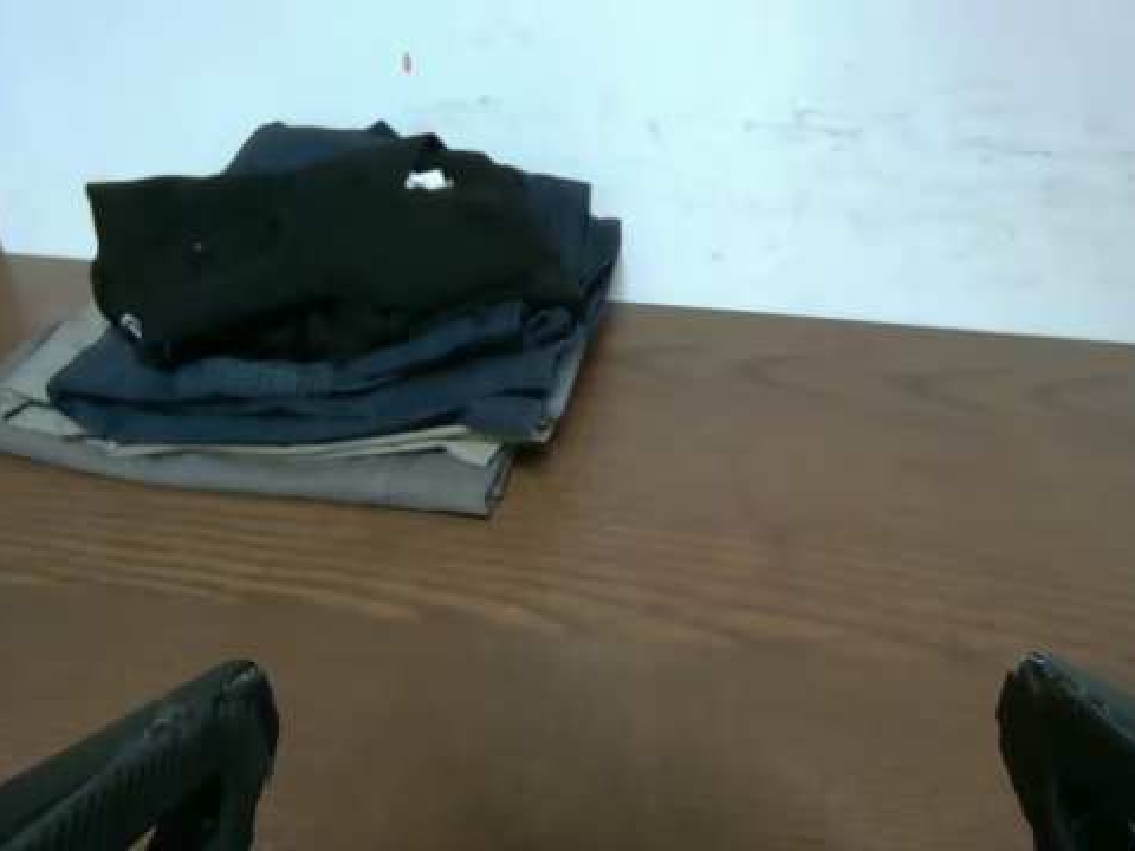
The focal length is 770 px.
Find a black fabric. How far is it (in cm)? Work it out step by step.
Pixel: (296, 263)
Opposite edges: (96, 292), (538, 225)
Apparent size = sqrt((538 - 96)^2 + (292 - 225)^2) = 447 px
Real size ≈ 21.7 cm
Depth = focal length * real size / apparent size = 770 * 21.7 / 447 = 37.4 cm
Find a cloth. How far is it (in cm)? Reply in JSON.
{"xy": [424, 481], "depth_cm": 36.4}
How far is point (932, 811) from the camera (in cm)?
26.1
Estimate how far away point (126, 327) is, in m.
0.352
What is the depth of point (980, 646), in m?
0.326
